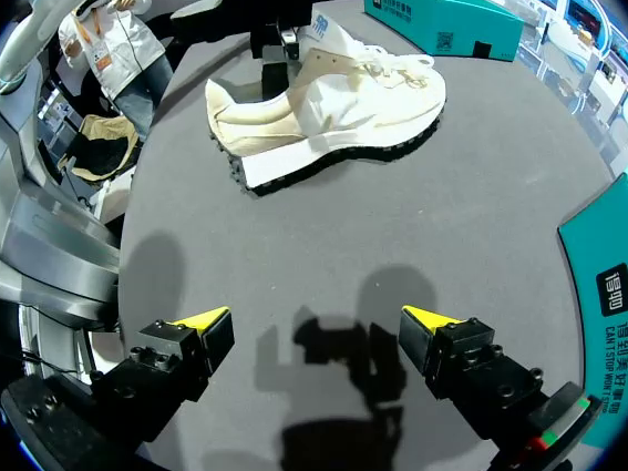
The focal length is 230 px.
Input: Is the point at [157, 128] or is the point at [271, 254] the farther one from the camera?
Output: point at [157, 128]
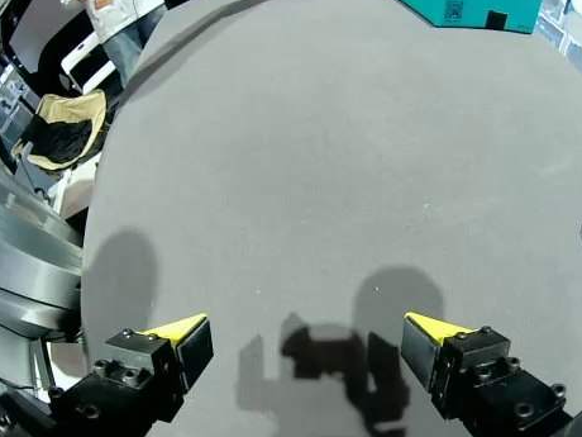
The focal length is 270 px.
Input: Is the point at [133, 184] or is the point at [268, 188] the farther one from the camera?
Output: point at [133, 184]
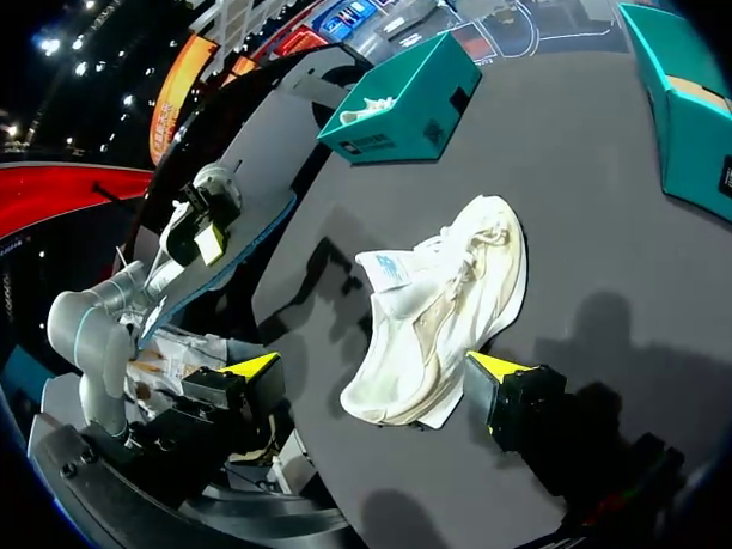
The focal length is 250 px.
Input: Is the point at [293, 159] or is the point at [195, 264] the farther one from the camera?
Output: point at [293, 159]
